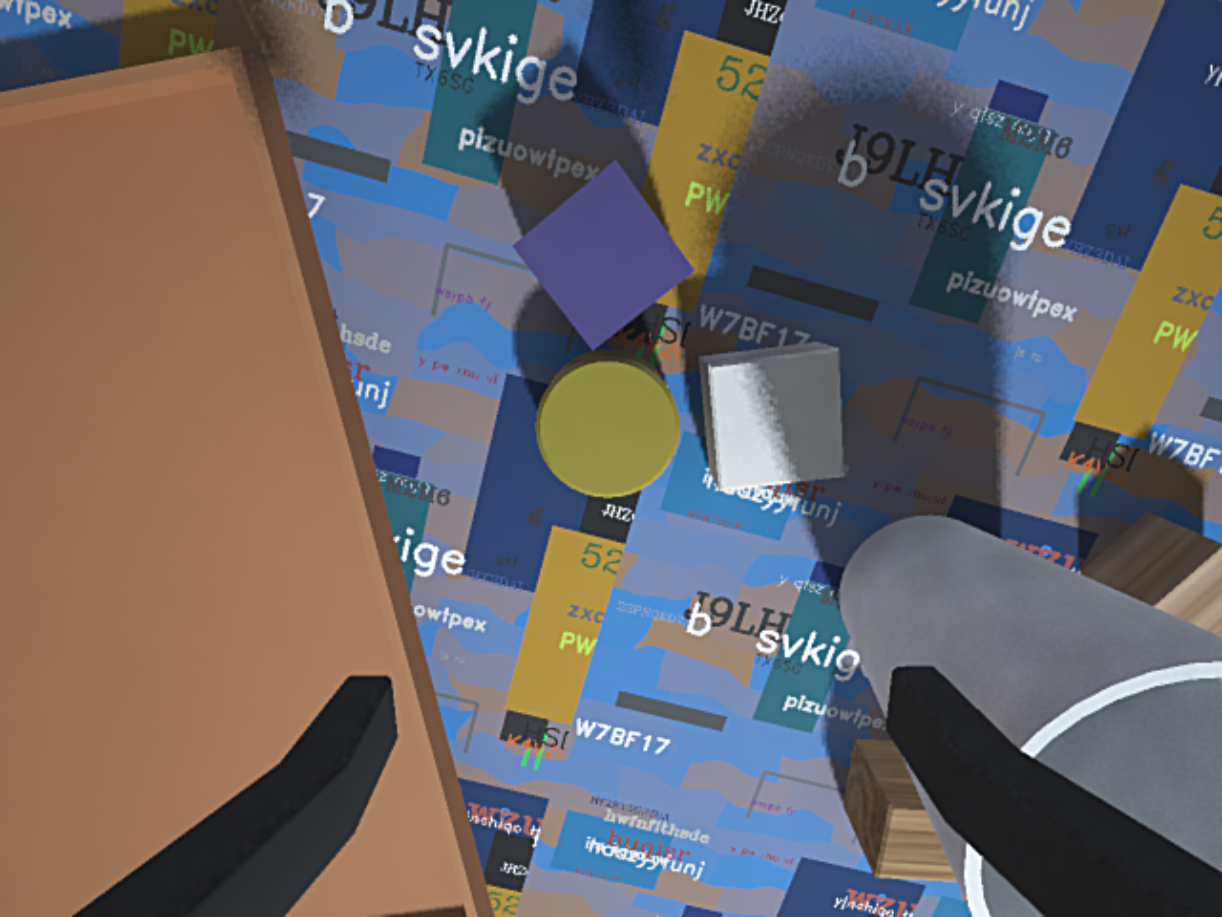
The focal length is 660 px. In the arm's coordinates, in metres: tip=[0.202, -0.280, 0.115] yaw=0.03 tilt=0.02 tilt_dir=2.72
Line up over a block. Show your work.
Block: at (772, 415)
Spot straight below the gripper: (628, 495)
Error right in the picture ≈ 0.040 m
Error up in the picture ≈ 0.030 m
Picture right, in the arm's axes = (cos(yaw), sin(yaw)) = (cos(0.03), sin(0.03)) = (1.000, 0.030)
Picture up, in the arm's axes = (-sin(yaw), cos(yaw)) = (-0.030, 1.000)
Move = error right × picture right + error up × picture up = 0.040 × (1.000, 0.030) + 0.030 × (-0.030, 1.000) = (0.039, 0.031) m
Goal = tip + move = (0.202, -0.280) + (0.039, 0.031) = (0.241, -0.249) m
Length of the move = √(0.039² + 0.031²) = 0.050 m
Lined up before the move (within 0.02 m)? 0.050 ≥ 0.02, so no
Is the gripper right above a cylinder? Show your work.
Cylinder: at (608, 423)
Spot straight below the gripper: (628, 495)
Error right in the picture ≈ -0.006 m
Error up in the picture ≈ 0.028 m
Picture right, in the arm's axes = (cos(yaw), sin(yaw)) = (cos(0.03), sin(0.03)) = (1.000, 0.030)
Picture up, in the arm's axes = (-sin(yaw), cos(yaw)) = (-0.030, 1.000)
Move = error right × picture right + error up × picture up = -0.006 × (1.000, 0.030) + 0.028 × (-0.030, 1.000) = (-0.007, 0.028) m
Goal = tip + move = (0.202, -0.280) + (-0.007, 0.028) = (0.195, -0.252) m
Length of the move = √((-0.007)² + 0.028²) = 0.029 m
Lined up (within 0.02 m)? 0.029 ≥ 0.02, so no
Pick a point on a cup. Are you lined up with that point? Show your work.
Cup: at (1045, 679)
Spot straight below the gripper: (628, 495)
Error right in the picture ≈ 0.076 m
Error up in the picture ≈ -0.005 m
Picture right, in the arm's axes = (cos(yaw), sin(yaw)) = (cos(0.03), sin(0.03)) = (1.000, 0.030)
Picture up, in the arm's axes = (-sin(yaw), cos(yaw)) = (-0.030, 1.000)
Move = error right × picture right + error up × picture up = 0.076 × (1.000, 0.030) + (-0.005) × (-0.030, 1.000) = (0.076, -0.003) m
Goal = tip + move = (0.202, -0.280) + (0.076, -0.003) = (0.278, -0.283) m
Length of the move = √(0.076² + (-0.003)²) = 0.076 m
Lined up (within 0.02 m)? 0.076 ≥ 0.02, so no
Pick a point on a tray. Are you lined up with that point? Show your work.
Tray: at (188, 501)
Spot straight below the gripper: (628, 495)
Error right in the picture ≈ -0.142 m
Error up in the picture ≈ 0.000 m
Picture right, in the arm's axes = (cos(yaw), sin(yaw)) = (cos(0.03), sin(0.03)) = (1.000, 0.030)
Picture up, in the arm's axes = (-sin(yaw), cos(yaw)) = (-0.030, 1.000)
Move = error right × picture right + error up × picture up = -0.142 × (1.000, 0.030) + 0.000 × (-0.030, 1.000) = (-0.142, -0.004) m
Goal = tip + move = (0.202, -0.280) + (-0.142, -0.004) = (0.060, -0.284) m
Length of the move = √((-0.142)² + (-0.004)²) = 0.142 m
Lined up (within 0.02 m)? 0.142 ≥ 0.02, so no
